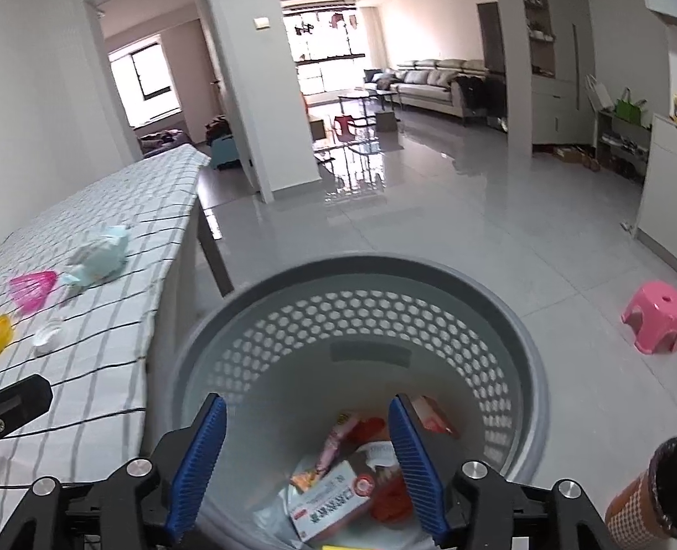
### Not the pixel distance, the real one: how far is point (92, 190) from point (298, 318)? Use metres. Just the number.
0.933

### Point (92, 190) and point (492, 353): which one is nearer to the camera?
point (492, 353)

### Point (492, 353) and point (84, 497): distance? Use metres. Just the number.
0.264

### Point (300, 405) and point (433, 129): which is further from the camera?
point (433, 129)

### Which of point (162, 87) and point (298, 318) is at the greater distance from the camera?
point (162, 87)

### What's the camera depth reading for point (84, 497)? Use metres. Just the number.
0.051

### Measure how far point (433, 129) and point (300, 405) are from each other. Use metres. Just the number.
4.134

